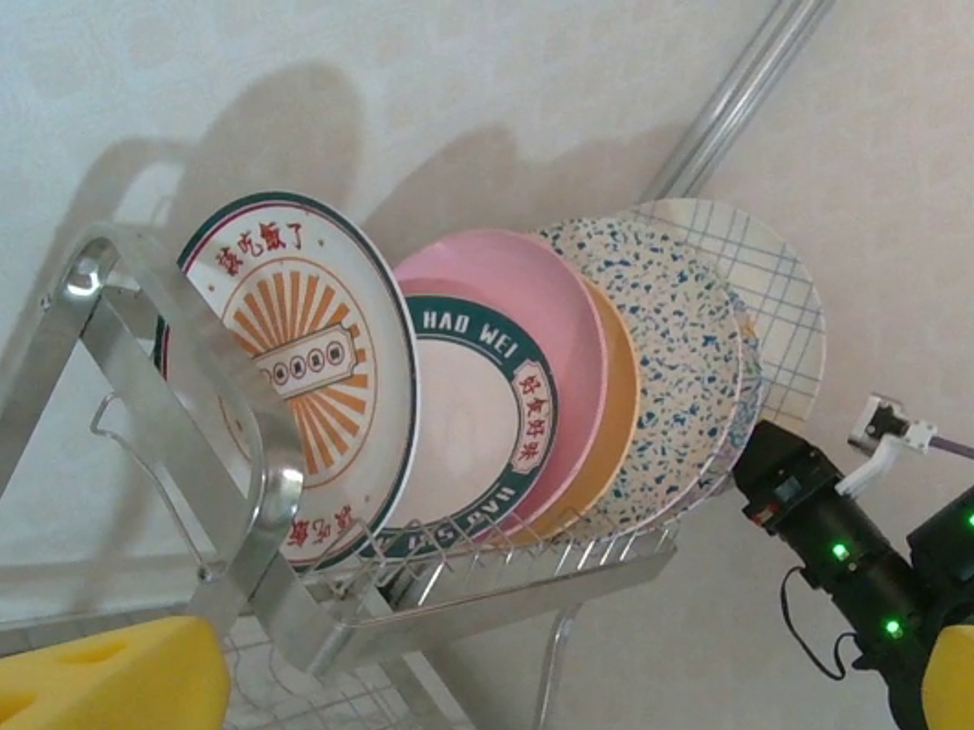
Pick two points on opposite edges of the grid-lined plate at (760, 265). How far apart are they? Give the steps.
Physical size: about 18.5 cm
Edge pixels: (686, 199), (818, 393)
Apparent size = sqrt((818 - 686)^2 + (393 - 199)^2) = 235 px
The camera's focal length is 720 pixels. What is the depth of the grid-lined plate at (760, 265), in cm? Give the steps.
Distance from the camera = focal length * physical size / apparent size = 720 * 18.5 / 235 = 56.7 cm
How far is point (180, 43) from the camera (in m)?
0.39
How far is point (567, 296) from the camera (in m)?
0.43
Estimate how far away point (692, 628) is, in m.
0.74
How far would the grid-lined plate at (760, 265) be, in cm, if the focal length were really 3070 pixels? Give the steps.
Distance from the camera = focal length * physical size / apparent size = 3070 * 18.5 / 235 = 241.7 cm
